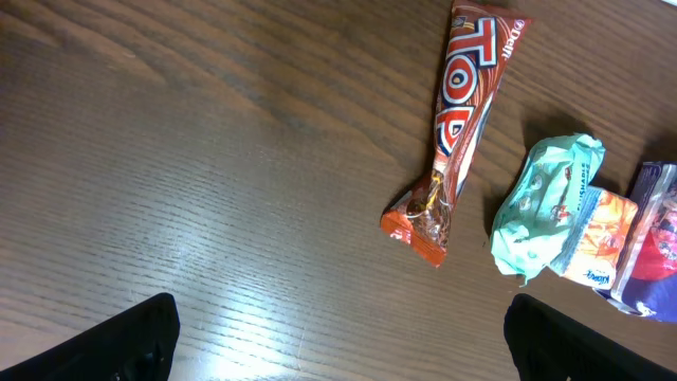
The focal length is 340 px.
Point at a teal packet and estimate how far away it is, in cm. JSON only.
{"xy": [534, 221], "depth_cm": 24.1}
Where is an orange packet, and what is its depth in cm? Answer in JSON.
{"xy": [488, 28], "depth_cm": 21.5}
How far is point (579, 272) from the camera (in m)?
0.259
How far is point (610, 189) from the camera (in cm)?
29.1
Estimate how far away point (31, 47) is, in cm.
19.8
